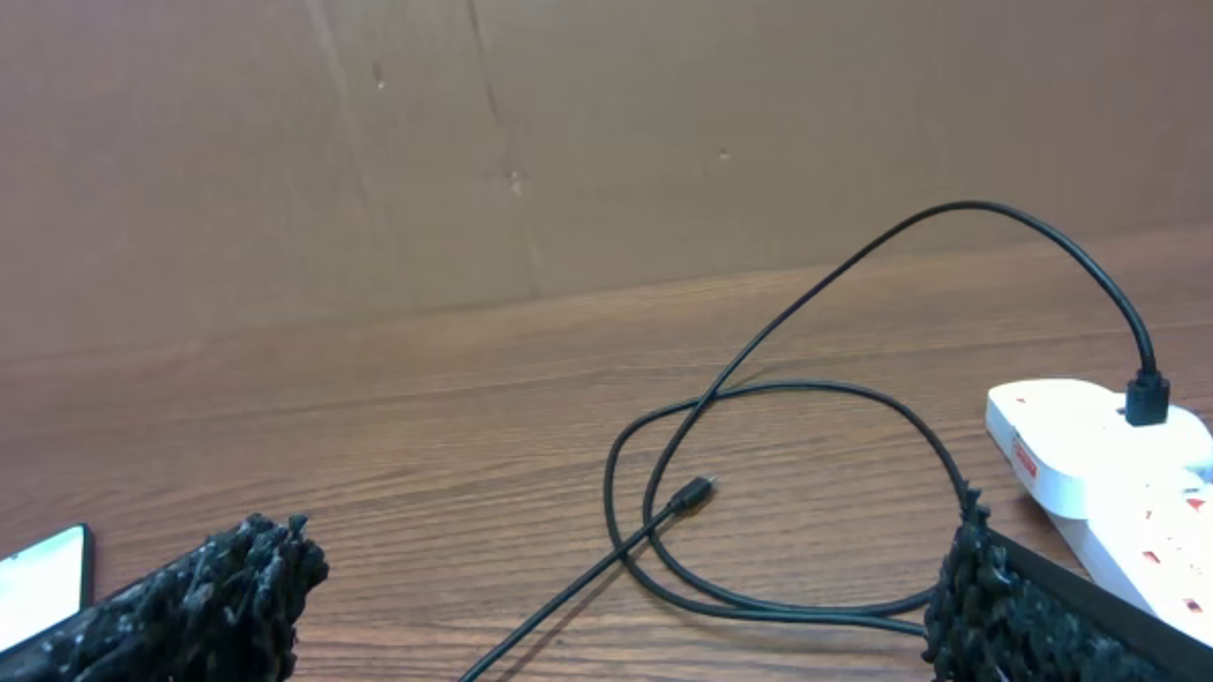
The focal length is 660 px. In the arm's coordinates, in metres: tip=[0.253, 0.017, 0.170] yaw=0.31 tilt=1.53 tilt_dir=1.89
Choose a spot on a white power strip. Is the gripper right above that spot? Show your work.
White power strip: pixel (1173, 550)
Spot straight below the gripper: below the image
Error right in the image ≈ 0.190 m
Error up in the image ≈ 0.120 m
Image right, in the arm's axes = (cos(yaw), sin(yaw)) = (cos(0.31), sin(0.31)) = (0.952, 0.305)
Image up, in the arm's axes = (-sin(yaw), cos(yaw)) = (-0.305, 0.952)
Move = error right · image right + error up · image up = 0.190 · (0.952, 0.305) + 0.120 · (-0.305, 0.952) = (0.144, 0.172) m
Target = tip + move = (0.253, 0.017) + (0.144, 0.172) = (0.397, 0.189) m
Distance to move = √(0.144² + 0.172²) = 0.224 m
Lined up (within 0.02 m)? 0.224 ≥ 0.02, so no
